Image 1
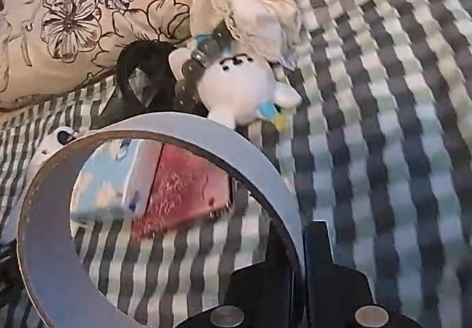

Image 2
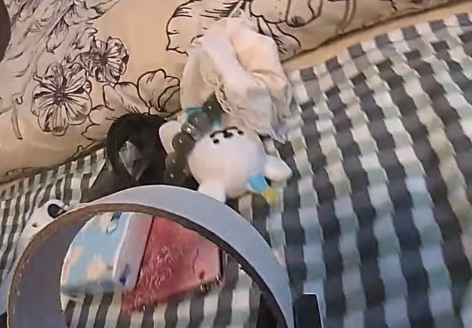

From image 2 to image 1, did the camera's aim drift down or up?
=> down
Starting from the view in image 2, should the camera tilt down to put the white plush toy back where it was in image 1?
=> yes
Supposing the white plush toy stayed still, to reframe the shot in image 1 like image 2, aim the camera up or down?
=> up
